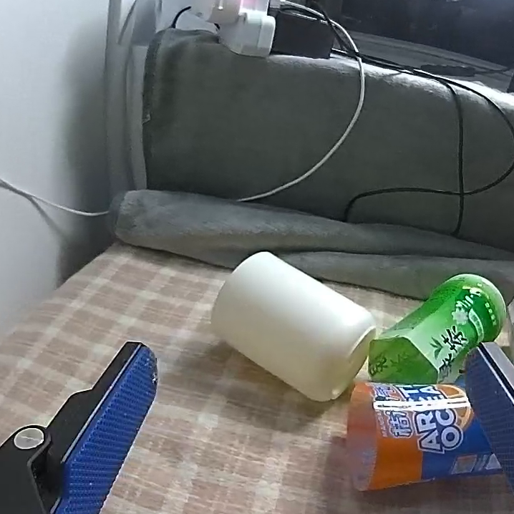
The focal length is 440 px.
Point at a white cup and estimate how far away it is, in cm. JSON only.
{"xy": [312, 337], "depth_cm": 26.3}
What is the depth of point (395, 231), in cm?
42.5
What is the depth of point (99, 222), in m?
0.472
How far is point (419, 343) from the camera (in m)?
0.269
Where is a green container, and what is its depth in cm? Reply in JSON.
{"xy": [427, 346], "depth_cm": 27.0}
